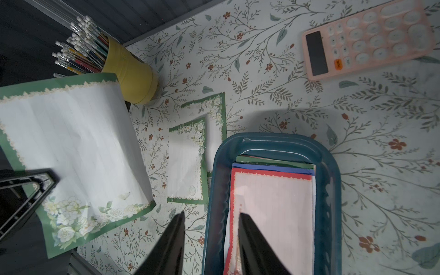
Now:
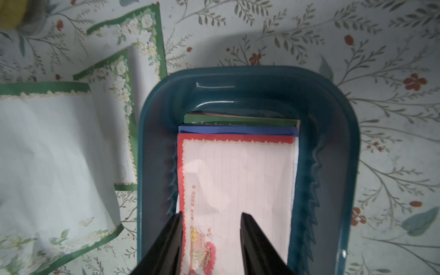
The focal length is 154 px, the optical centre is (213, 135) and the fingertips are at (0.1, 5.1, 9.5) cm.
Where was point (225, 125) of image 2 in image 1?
[263, 165]
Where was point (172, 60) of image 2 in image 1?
[230, 123]
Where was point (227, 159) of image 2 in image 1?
[264, 187]
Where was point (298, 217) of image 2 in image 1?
[319, 238]
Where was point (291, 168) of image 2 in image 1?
[311, 197]
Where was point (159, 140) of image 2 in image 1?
[220, 171]
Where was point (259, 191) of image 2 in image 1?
[287, 212]
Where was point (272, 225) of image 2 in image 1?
[298, 240]
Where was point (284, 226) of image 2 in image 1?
[308, 243]
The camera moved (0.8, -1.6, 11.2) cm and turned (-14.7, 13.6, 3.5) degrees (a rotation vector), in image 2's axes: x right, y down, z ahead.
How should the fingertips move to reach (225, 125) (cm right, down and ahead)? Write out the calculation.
In image 1: (263, 165)
Lens distortion: small
Without the rotation = (263, 165) rotated by (14.7, -13.6, -3.5) degrees = (225, 123)
Parallax in y = 123 − 125 = -2 px, too small to triangulate
Depth ≈ 16.6 cm
Right of the camera ≈ 1.3 cm
Down from the camera ≈ -0.9 cm
Offset = (right, down, depth) − fingertips = (1.3, -0.9, 16.6) − (0.1, 5.1, 9.5) = (1.2, -6.0, 7.1) cm
Between the fingers? no
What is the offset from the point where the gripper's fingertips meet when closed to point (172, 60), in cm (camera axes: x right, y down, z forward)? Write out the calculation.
In image 1: (230, 123)
Lens distortion: small, but non-square pixels can throw off triangulation
Depth ≈ 19.5 cm
Right of the camera ≈ -5.1 cm
Down from the camera ≈ -8.7 cm
Offset = (right, down, depth) − fingertips = (-5.1, -8.7, 19.5) − (0.1, 5.1, 9.5) = (-5.2, -13.8, 10.0) cm
Between the fingers? no
